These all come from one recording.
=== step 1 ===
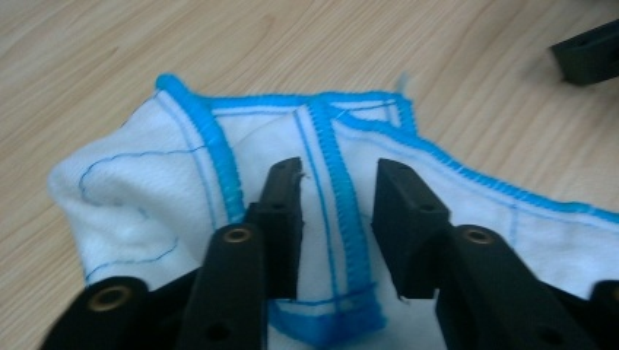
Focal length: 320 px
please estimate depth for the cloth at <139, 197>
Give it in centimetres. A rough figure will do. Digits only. 10
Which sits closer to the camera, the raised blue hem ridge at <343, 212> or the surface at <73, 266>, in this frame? raised blue hem ridge at <343, 212>
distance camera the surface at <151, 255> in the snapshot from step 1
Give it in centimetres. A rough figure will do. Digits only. 11
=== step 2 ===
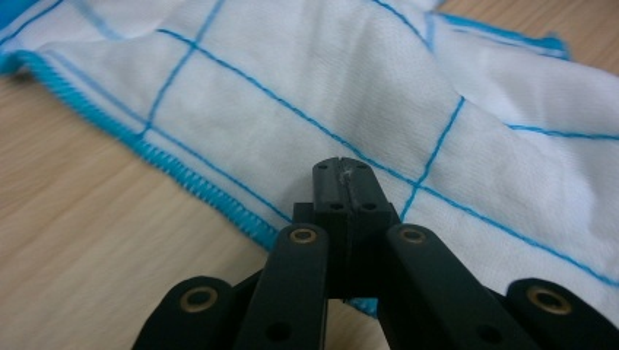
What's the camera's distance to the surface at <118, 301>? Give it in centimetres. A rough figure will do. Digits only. 10
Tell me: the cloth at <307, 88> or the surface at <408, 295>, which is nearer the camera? surface at <408, 295>
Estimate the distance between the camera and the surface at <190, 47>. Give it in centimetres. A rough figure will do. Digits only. 14
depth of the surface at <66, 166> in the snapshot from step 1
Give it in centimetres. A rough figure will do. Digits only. 10
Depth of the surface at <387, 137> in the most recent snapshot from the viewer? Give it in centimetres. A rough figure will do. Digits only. 11
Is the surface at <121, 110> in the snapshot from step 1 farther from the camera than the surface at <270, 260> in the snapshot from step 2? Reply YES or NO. YES
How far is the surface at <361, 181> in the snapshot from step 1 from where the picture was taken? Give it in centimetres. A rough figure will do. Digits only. 11
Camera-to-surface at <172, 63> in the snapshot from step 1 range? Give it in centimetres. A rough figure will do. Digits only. 18
